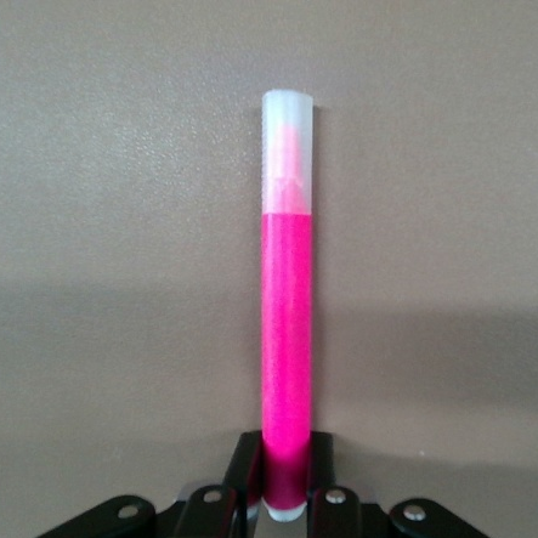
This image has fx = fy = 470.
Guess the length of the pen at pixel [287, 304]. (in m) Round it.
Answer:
approx. 0.13 m
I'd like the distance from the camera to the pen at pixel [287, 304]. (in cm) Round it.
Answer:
approx. 14 cm
